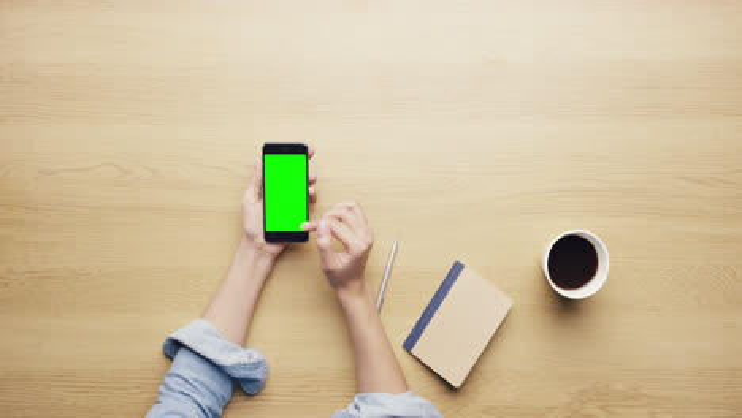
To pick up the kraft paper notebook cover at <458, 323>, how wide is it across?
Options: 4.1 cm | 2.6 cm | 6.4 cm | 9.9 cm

9.9 cm

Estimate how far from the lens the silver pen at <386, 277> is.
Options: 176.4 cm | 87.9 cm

87.9 cm

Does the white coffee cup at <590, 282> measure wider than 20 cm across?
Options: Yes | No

No

